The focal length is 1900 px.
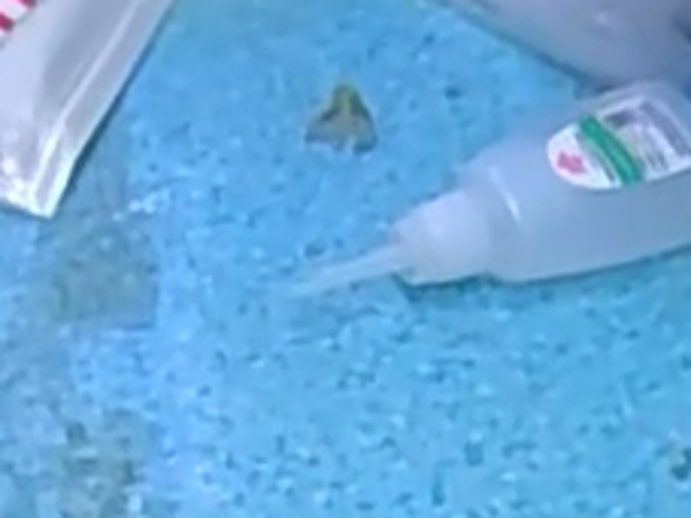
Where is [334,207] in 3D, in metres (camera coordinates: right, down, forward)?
(-0.002, -0.011, 0.396)

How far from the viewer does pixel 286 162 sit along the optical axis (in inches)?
15.93

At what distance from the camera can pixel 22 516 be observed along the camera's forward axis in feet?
1.11

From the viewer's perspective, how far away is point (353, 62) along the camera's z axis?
0.43 m

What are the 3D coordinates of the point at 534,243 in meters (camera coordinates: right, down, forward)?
(0.036, -0.003, 0.376)

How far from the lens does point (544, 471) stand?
34.8cm

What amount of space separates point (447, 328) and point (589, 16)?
0.09 m

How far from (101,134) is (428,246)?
0.258 feet

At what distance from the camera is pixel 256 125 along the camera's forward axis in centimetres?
40.9

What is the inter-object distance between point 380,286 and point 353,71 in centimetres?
6.9

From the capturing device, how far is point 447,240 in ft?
1.22

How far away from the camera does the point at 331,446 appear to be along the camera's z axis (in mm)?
352

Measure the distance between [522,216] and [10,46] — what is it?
0.11 m

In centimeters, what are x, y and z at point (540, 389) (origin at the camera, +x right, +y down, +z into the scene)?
(3.7, 2.5, 36.3)

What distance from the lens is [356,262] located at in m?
0.37

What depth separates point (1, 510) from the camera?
34.0 cm

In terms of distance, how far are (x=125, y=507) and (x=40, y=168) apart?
8.4cm
